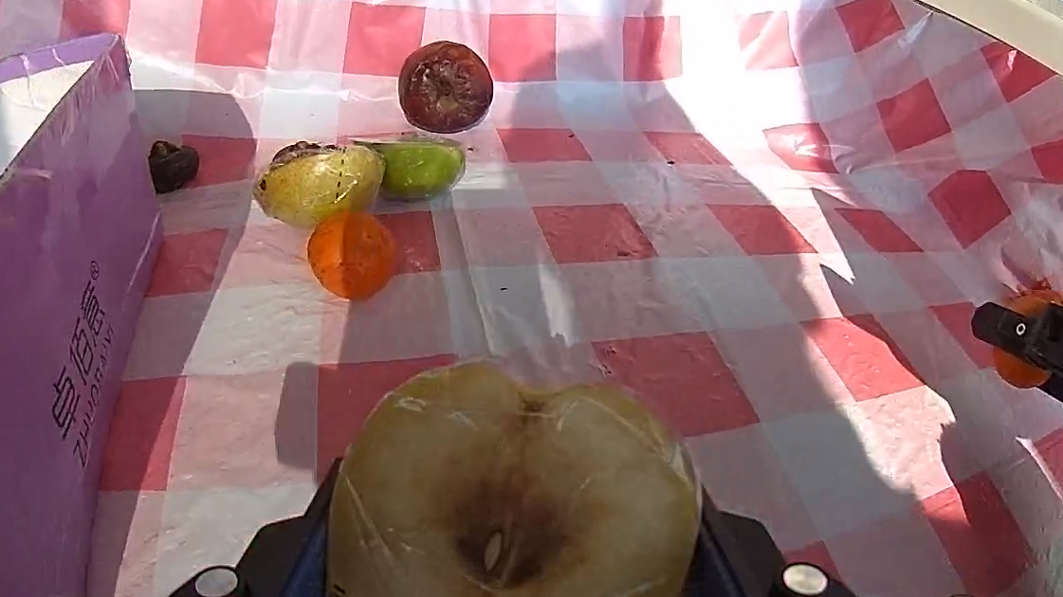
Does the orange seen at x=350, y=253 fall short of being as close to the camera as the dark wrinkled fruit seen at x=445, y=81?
no

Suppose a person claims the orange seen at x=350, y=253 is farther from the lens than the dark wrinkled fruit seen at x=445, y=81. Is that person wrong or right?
wrong

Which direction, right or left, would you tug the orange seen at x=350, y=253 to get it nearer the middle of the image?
right

